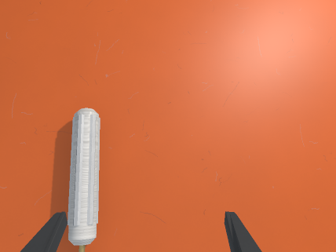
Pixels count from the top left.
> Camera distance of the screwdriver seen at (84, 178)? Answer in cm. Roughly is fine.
16 centimetres
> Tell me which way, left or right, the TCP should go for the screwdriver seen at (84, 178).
Left
